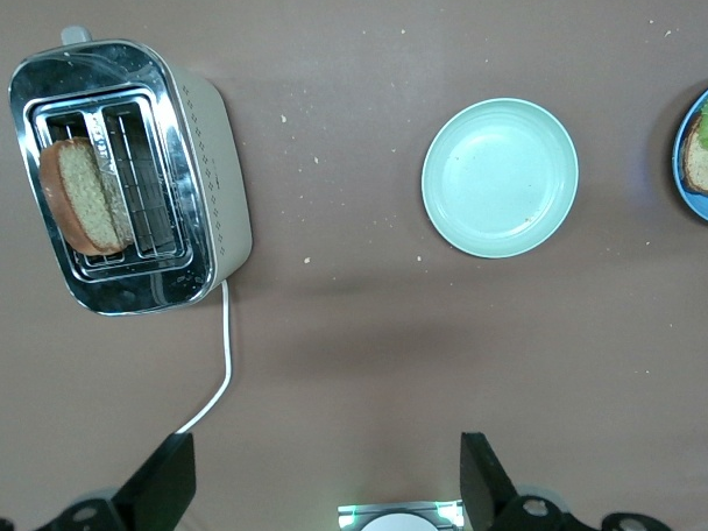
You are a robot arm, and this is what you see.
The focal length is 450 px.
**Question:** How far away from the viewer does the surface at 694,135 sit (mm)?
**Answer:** Roughly 552 millimetres.

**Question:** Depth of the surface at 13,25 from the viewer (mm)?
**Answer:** Roughly 556 millimetres.

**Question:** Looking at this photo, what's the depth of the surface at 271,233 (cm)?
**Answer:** Roughly 60.6 centimetres.

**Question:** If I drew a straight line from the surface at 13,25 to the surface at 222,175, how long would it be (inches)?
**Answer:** Roughly 13.4 inches.

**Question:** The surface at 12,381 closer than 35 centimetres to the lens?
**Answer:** No.

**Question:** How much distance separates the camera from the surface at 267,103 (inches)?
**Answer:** Roughly 22.5 inches.

